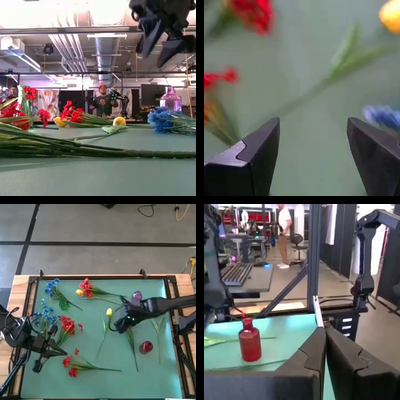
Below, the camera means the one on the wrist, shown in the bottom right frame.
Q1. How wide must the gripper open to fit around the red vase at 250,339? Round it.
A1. 0.06 m.

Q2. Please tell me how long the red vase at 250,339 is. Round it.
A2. 0.13 m.

